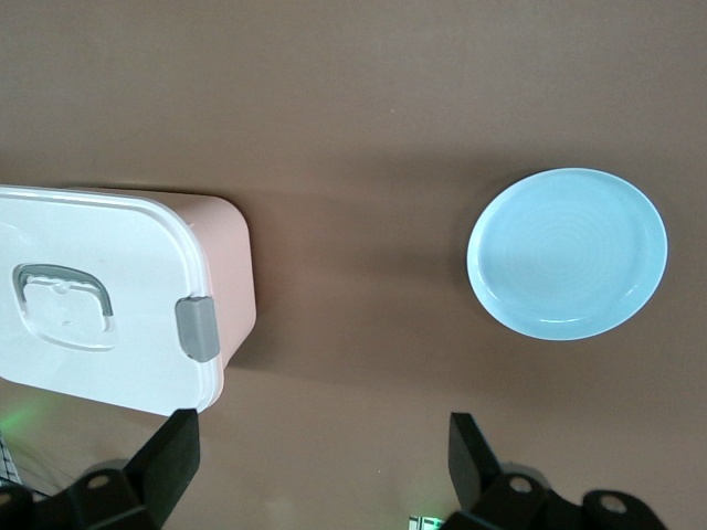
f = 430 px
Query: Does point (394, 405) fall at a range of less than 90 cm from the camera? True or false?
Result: true
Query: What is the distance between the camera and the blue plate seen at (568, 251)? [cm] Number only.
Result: 43.7
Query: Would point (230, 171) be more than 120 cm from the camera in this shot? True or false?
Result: false
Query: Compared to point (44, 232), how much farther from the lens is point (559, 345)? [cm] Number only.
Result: 6.9
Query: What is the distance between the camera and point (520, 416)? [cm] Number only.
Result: 52.7
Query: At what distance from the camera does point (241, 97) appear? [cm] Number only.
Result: 47.2
